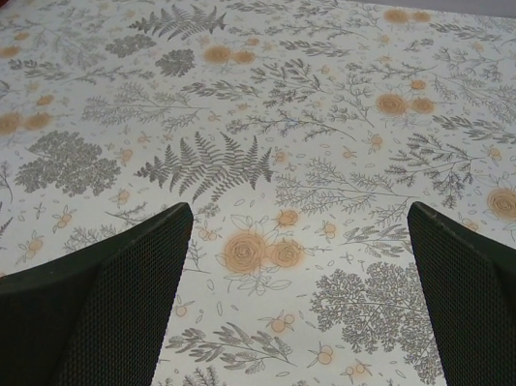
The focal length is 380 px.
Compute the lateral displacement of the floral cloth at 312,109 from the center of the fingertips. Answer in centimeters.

right by 1.3 centimeters

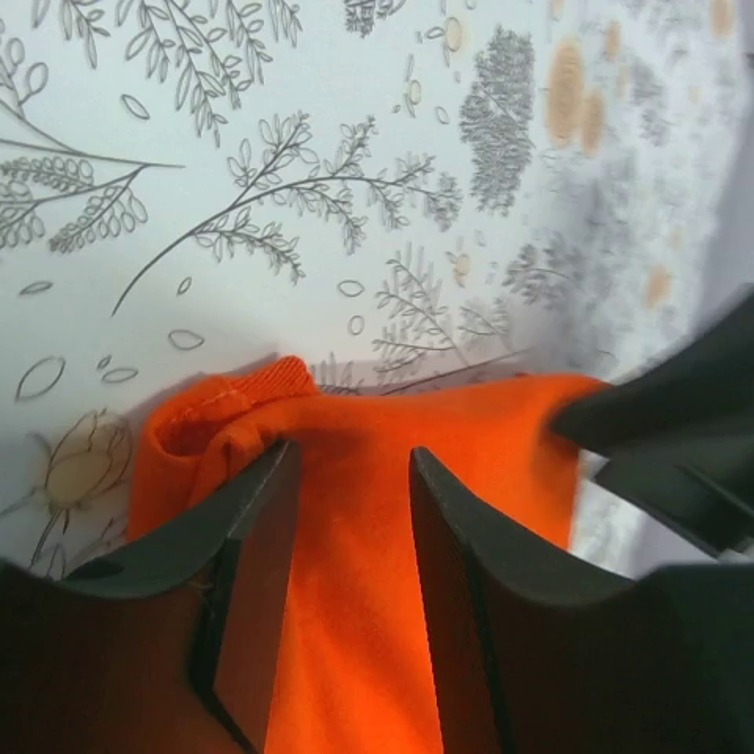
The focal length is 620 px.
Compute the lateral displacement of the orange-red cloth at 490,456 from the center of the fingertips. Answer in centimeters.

right by 4.8 centimeters

